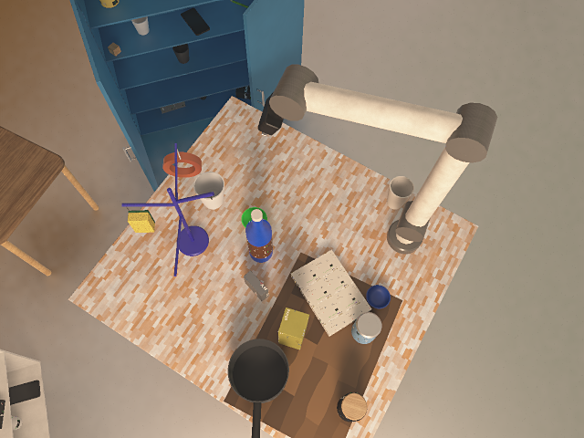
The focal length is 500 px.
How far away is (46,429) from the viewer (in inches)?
82.97

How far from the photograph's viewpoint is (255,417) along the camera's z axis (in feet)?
4.39

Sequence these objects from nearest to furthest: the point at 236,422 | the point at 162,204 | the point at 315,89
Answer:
the point at 315,89
the point at 162,204
the point at 236,422

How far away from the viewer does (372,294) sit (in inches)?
62.01

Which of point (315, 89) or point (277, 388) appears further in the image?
point (277, 388)

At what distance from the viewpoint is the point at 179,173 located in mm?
1537

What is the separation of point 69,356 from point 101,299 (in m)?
0.86

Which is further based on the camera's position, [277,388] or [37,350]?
[37,350]

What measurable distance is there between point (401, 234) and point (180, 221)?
2.159 feet

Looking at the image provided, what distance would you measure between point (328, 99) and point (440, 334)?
1547 millimetres

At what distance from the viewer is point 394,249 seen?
1.63 metres

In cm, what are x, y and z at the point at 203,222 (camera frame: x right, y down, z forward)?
(-29.1, 1.1, 166.7)

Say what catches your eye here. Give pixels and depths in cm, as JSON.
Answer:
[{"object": "sponge", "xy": [141, 221], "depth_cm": 139.4}, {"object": "cup", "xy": [208, 185], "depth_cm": 143.0}, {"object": "box", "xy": [293, 328], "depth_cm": 134.9}]

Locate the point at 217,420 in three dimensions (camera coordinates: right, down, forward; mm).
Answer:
(-316, 854, 2139)

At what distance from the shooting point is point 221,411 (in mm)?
2152

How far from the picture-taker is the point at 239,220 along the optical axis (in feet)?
5.49

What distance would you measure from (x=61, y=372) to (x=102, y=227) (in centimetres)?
69.0

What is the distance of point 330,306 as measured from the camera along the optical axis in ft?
5.05
